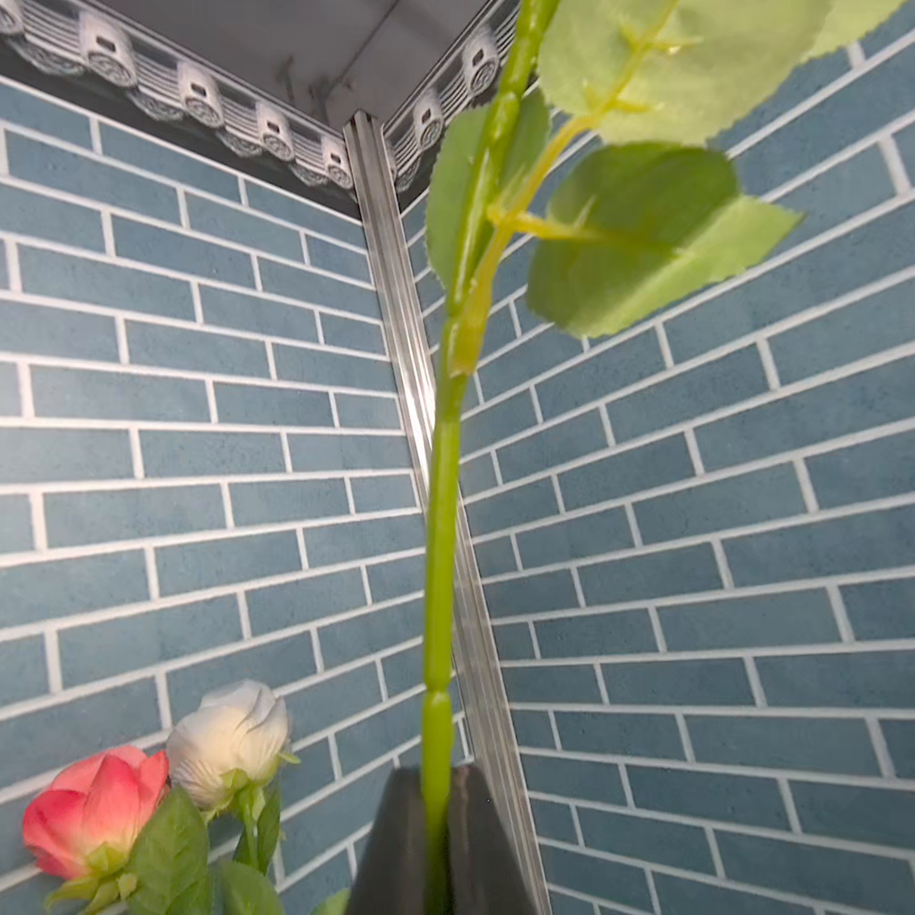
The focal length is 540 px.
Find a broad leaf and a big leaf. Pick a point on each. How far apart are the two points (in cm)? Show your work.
Broad leaf: at (717, 11), depth ~ 6.8 cm
Big leaf: at (168, 862), depth ~ 28.0 cm
Difference in the image plane ~ 29.9 cm
Depth difference = 28.0 - 6.8 = 21.2 cm
Total distance = sqrt(difference in the image plane**2 + depth difference**2) = sqrt(29.9**2 + 21.2**2) = 36.7 cm
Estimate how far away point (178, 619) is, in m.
0.40
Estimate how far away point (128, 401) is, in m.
0.41
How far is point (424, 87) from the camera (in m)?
0.64
